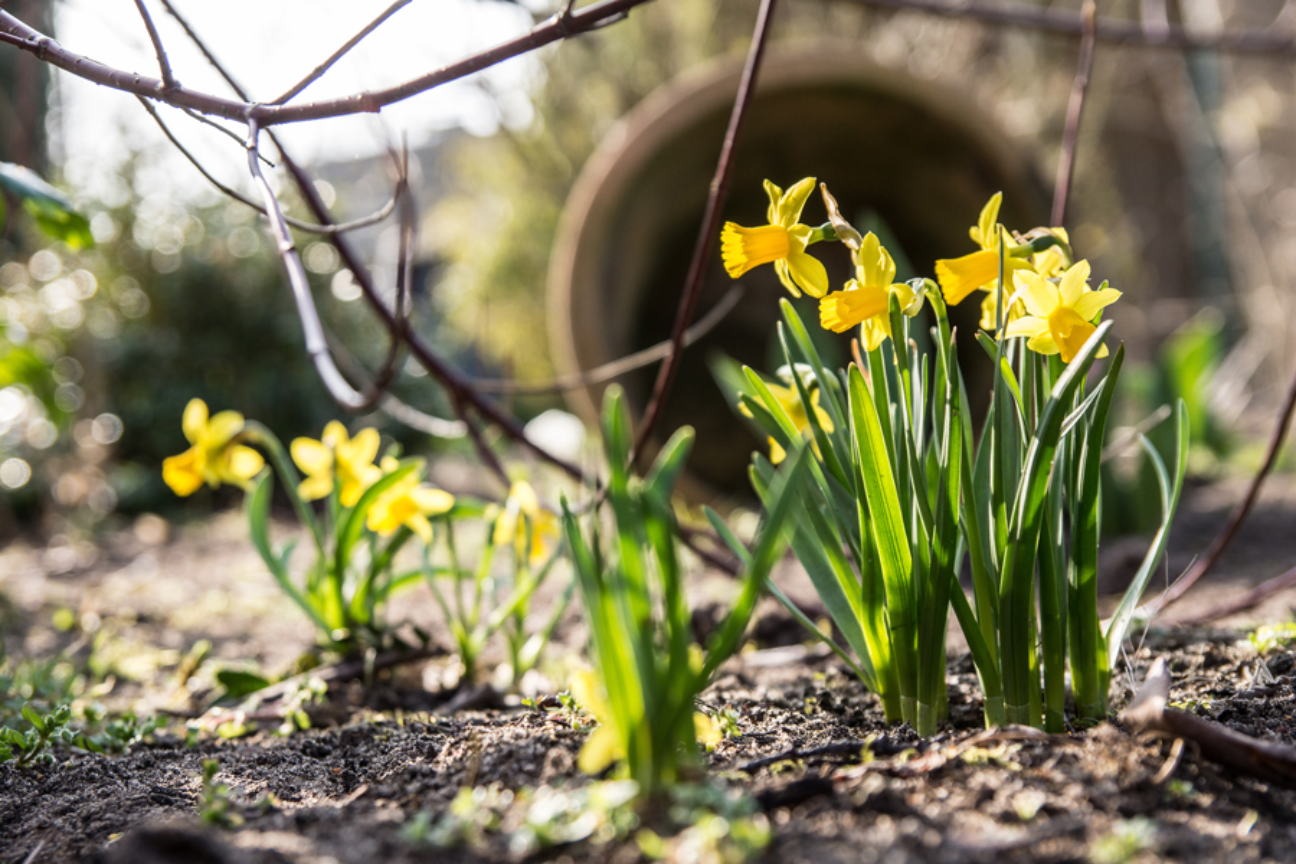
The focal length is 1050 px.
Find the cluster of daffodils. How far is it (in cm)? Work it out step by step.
Location: (873, 287)
Edges: (720, 241), (1115, 301)
Size in pixels = √((1115 − 720)² + (301 − 241)²) = 400 px
Physical size ≈ 12.9 cm
Distance = focal length × physical size / size in pixels = 1050 × 12.9 / 400 = 33.9 cm
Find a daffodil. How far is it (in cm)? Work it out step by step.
Location: (778, 242)
Edges: (765, 182), (799, 295)
Size in pixels = √((799 − 765)² + (295 − 182)²) = 118 px
Physical size ≈ 3.9 cm
Distance = focal length × physical size / size in pixels = 1050 × 3.9 / 118 = 34.7 cm
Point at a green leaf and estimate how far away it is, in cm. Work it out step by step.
Location: (1161, 534)
Edges: (1112, 667), (1187, 408)
Size in pixels = √((1187 − 1112)² + (667 − 408)²) = 270 px
Physical size ≈ 9.2 cm
Distance = focal length × physical size / size in pixels = 1050 × 9.2 / 270 = 35.8 cm
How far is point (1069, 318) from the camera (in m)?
0.32
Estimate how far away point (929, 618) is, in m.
0.35
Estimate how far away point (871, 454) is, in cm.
34.7
